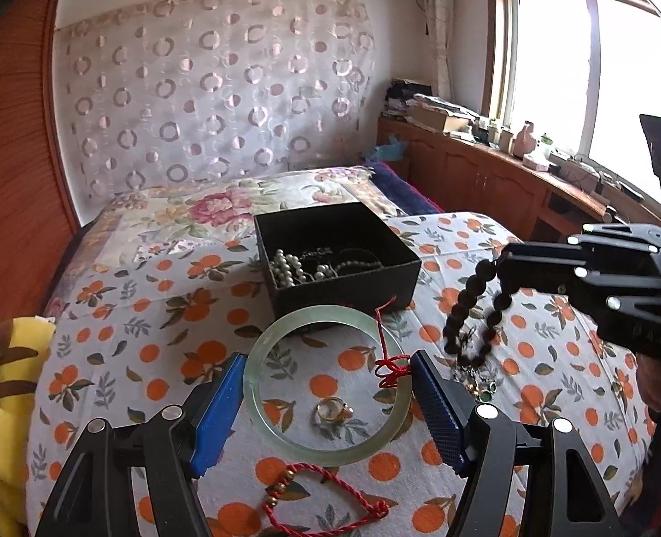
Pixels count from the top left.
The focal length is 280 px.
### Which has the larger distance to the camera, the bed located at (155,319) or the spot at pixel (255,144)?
the spot at pixel (255,144)

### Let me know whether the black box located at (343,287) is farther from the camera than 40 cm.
no

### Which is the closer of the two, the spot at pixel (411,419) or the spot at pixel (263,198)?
the spot at pixel (411,419)

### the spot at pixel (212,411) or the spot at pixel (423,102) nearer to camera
the spot at pixel (212,411)

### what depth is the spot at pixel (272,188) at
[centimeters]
121.4 cm

